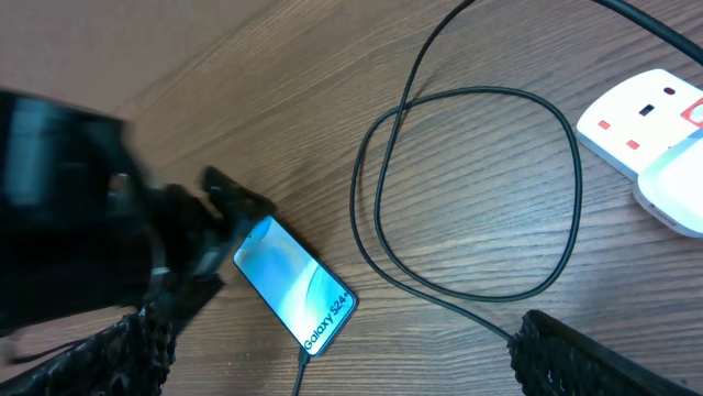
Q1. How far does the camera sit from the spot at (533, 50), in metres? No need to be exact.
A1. The camera is 0.31 metres from the spot at (533, 50).

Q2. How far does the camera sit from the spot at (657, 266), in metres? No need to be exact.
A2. The camera is 0.24 metres from the spot at (657, 266).

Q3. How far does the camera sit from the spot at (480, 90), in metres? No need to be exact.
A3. The camera is 0.32 metres from the spot at (480, 90).

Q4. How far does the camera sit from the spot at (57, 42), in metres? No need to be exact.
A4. The camera is 0.51 metres from the spot at (57, 42).

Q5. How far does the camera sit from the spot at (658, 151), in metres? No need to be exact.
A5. The camera is 0.23 metres from the spot at (658, 151).

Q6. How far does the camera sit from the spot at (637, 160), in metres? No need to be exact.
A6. The camera is 0.23 metres from the spot at (637, 160).

